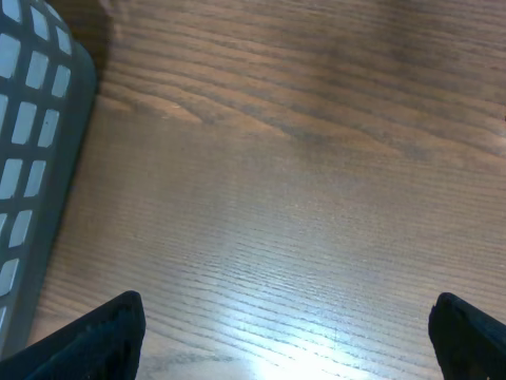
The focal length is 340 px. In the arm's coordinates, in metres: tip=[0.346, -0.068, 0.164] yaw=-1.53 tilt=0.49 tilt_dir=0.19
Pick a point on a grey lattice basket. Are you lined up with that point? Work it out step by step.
Grey lattice basket: pixel (19, 67)
Spot straight below the gripper: (301, 240)
Gap right in the picture ≈ -0.164 m
Gap up in the picture ≈ 0.109 m
Picture right, in the arm's axes = (cos(yaw), sin(yaw)) = (cos(-1.53), sin(-1.53)) = (0.041, -0.999)
Picture up, in the arm's axes = (-sin(yaw), cos(yaw)) = (0.999, 0.041)
Move = gap right * picture right + gap up * picture up = -0.164 * (0.041, -0.999) + 0.109 * (0.999, 0.041) = (0.102, 0.168) m
New position = tip + move = (0.346, -0.068) + (0.102, 0.168) = (0.448, 0.100) m
Distance to move = sqrt(0.102^2 + 0.168^2) = 0.197 m
Lined up (within 0.02 m)? 0.197 >= 0.02, so no
